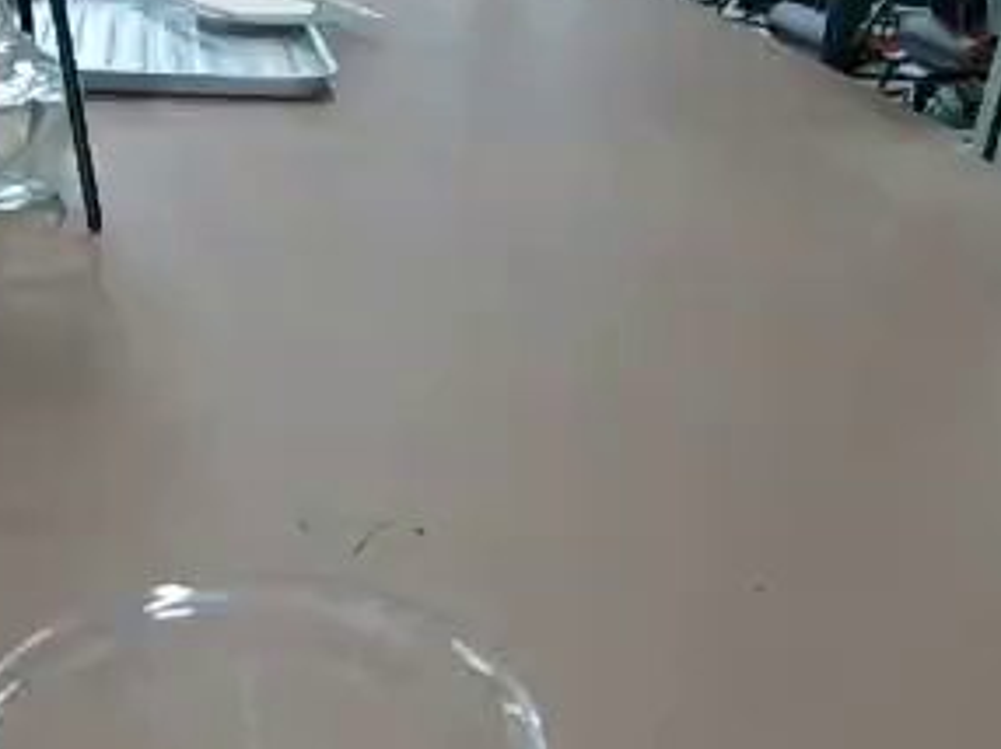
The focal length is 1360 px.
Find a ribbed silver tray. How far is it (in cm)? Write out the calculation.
Position in the image: (141, 40)
Edges: (73, 37), (325, 45)
Span in pixels = sqrt((325 - 73)**2 + (45 - 37)**2) = 252 px
Actual span ~ 14.7 cm
Depth = focal length * actual span / span in pixels = 1360 * 14.7 / 252 = 79.3 cm
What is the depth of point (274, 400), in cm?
39.6
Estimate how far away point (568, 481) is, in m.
0.364
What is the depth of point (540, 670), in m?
0.288
